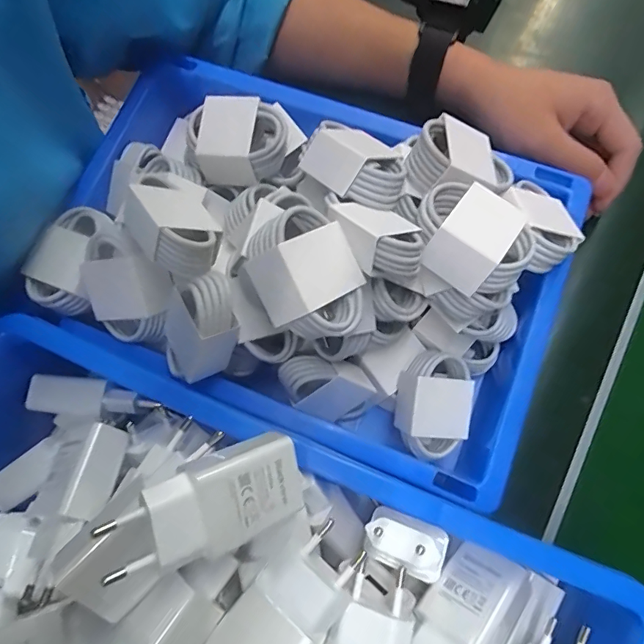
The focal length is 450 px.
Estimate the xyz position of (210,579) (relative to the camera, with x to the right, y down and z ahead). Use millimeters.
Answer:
(-47, 110, 191)

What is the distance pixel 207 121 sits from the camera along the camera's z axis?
0.274 metres

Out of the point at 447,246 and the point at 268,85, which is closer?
the point at 447,246

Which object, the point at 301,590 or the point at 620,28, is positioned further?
the point at 620,28

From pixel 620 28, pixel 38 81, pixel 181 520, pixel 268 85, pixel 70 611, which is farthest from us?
pixel 620 28

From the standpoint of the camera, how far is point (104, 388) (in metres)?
0.273

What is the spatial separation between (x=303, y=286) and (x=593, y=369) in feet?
1.644

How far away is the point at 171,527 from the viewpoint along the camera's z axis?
17.1 centimetres

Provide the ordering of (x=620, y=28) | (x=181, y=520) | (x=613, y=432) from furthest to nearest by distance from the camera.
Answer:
1. (x=613, y=432)
2. (x=620, y=28)
3. (x=181, y=520)

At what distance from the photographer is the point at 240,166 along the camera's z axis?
0.886ft

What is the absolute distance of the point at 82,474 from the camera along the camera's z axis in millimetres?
225

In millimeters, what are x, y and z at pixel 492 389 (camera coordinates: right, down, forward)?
(114, 45, 299)

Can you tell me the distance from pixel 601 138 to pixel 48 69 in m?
0.343

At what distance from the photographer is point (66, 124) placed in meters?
0.269

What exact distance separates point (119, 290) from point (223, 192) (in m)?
0.091

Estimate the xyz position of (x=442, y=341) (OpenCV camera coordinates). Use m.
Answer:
(0.078, 0.012, 0.288)

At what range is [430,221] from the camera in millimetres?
240

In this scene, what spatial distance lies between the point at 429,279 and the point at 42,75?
23.3cm

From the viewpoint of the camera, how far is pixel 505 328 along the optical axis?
27.2 centimetres

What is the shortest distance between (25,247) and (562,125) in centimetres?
35.1

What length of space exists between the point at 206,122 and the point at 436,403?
21.9cm

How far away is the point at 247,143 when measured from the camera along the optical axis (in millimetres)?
264

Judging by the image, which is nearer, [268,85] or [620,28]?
[268,85]
